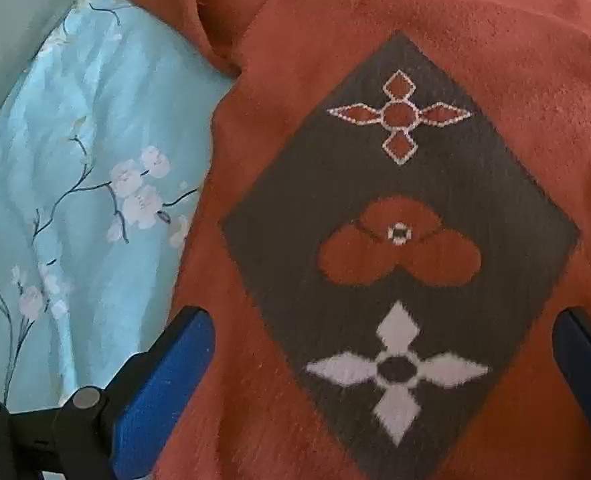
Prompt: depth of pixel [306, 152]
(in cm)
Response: Around 21.8 centimeters

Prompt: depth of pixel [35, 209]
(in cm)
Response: Around 27.1 centimeters

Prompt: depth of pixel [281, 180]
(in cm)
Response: Around 21.6 centimeters

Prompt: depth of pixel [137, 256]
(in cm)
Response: Around 23.6 centimeters

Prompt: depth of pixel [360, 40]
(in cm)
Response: Around 23.5 centimeters

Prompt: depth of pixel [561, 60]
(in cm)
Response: Around 19.9 centimeters

